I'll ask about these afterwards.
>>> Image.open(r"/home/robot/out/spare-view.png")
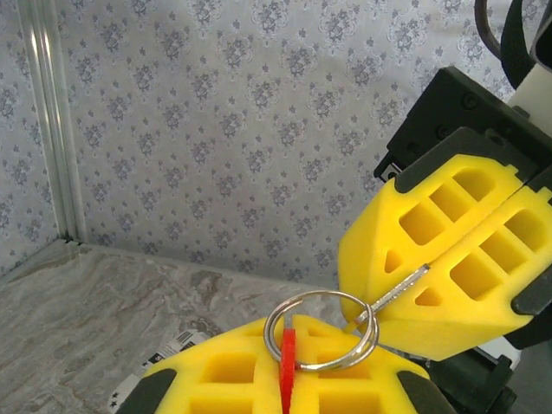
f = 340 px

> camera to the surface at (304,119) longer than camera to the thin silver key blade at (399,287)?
Yes
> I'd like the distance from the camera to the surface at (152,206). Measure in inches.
30.1 inches
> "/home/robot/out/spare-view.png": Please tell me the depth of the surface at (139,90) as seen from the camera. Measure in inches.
26.0 inches
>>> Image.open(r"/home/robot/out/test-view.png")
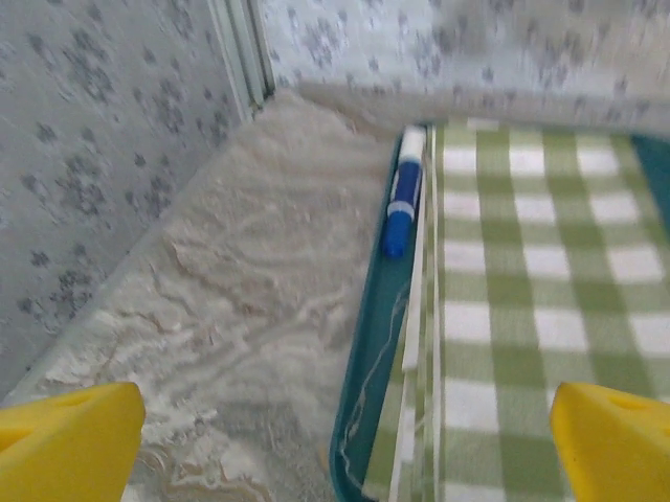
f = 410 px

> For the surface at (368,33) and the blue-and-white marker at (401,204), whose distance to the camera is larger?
The surface at (368,33)
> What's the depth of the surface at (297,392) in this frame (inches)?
8.8 inches
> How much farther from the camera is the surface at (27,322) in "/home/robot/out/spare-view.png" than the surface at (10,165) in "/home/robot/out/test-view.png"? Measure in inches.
11.0 inches
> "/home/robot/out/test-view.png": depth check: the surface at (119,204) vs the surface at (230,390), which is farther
The surface at (119,204)
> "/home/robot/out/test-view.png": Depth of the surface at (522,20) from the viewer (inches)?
14.1 inches
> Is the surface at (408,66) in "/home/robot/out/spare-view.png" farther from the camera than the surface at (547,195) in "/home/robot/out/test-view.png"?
Yes
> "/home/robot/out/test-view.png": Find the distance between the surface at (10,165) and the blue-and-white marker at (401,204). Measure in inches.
10.0 inches
